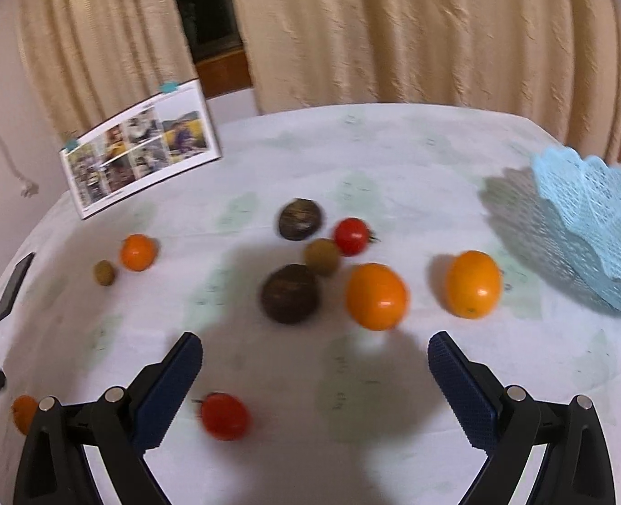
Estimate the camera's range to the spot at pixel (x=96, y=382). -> 15.6cm
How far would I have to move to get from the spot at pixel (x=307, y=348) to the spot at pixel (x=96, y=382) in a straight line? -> 17.6cm
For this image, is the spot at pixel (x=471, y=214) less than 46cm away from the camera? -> yep
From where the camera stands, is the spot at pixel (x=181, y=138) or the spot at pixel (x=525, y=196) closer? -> the spot at pixel (x=525, y=196)
